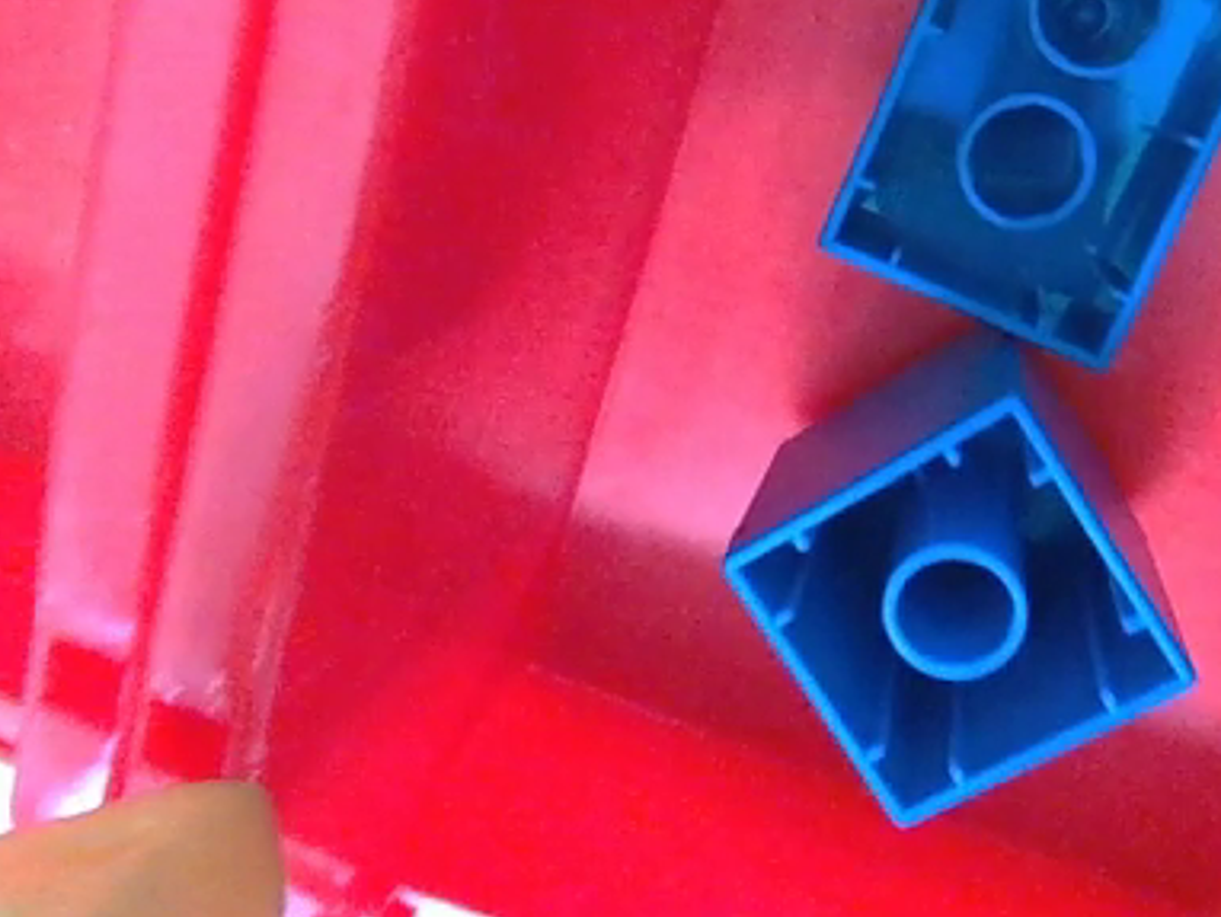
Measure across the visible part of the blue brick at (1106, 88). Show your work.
Actual size ≈ 3.2 cm
Opposite edges: (921, 10), (1218, 136)
Size in pixels = √((1218 - 921)² + (136 - 10)²) = 323 px
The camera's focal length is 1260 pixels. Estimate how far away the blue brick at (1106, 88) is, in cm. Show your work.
Depth = focal length × actual size / size in pixels = 1260 × 3.2 / 323 = 12.5 cm
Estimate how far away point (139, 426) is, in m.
0.086
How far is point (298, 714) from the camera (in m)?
0.099
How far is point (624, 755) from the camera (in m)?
0.163
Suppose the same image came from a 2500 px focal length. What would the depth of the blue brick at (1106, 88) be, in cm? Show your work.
Depth = focal length × actual size / size in pixels = 2500 × 3.2 / 323 = 24.8 cm
